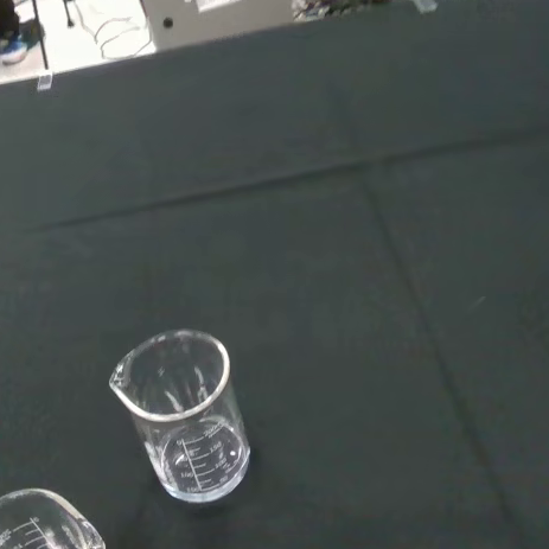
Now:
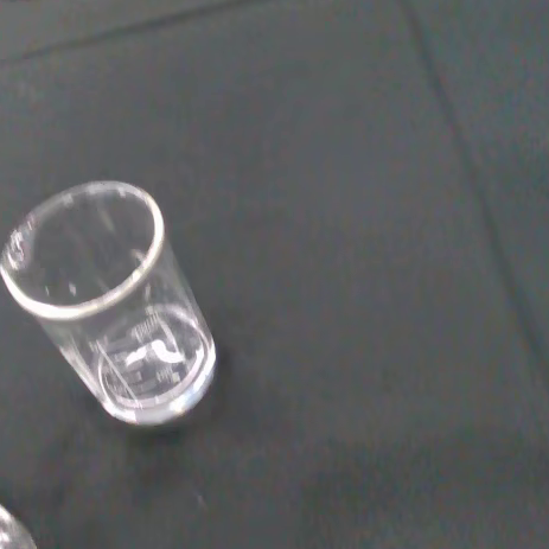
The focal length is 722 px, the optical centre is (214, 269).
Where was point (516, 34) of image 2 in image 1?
[452, 216]
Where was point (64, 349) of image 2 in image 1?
[147, 443]
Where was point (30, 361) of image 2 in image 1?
[102, 455]
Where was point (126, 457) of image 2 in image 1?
[185, 527]
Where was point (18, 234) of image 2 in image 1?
[121, 363]
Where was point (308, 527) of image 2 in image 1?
out of view
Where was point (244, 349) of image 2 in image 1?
[269, 445]
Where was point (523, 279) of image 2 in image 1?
[465, 396]
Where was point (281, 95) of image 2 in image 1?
[282, 253]
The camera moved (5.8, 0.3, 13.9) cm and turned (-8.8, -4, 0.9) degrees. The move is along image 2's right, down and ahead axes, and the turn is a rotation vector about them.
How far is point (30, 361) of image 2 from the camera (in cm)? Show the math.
In image 1: (102, 455)
Lens distortion: small
With the camera's turn undone = (102, 455) rotated by (8.8, 4, -0.9) degrees = (158, 341)
Shift in x = 158 - 30 = 128 px
Pixels from centre = 158 - 214 = -56 px
Depth = (focal length * move right - pixels from centre * move ahead) / shift = (722 * 5.8 - (-56) * 13.9) / 128 = (4187.6 - (-778.4)) / 128 = 4966 / 128 = 38.8 cm
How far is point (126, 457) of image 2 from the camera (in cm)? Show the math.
In image 1: (185, 527)
Lens distortion: small
With the camera's turn undone = (185, 527) rotated by (8.8, 4, -0.9) degrees = (239, 408)
Shift in x = 239 - 126 = 113 px
Pixels from centre = 239 - 214 = 25 px
Depth = (focal length * move right - pixels from centre * move ahead) / shift = (722 * 5.8 - 25 * 13.9) / 113 = (4187.6 - 347.5) / 113 = 3840.1 / 113 = 34.0 cm
